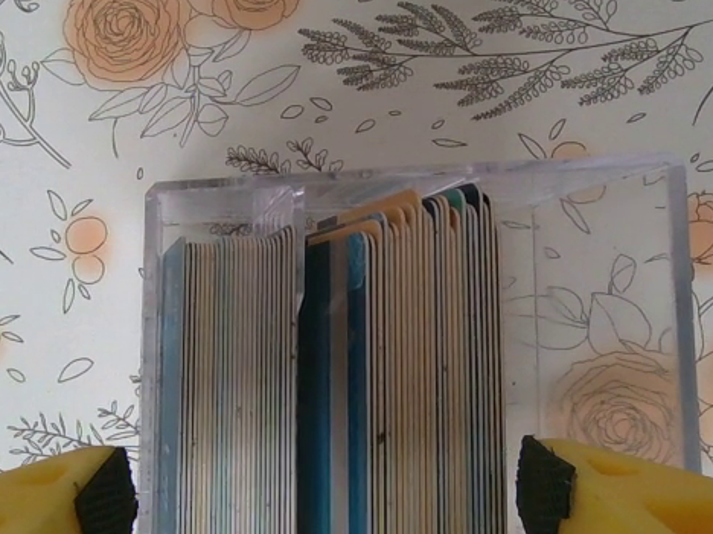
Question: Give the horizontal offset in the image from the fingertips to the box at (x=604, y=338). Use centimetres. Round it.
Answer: right by 8cm

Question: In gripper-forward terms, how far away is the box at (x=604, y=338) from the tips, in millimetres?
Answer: 62mm

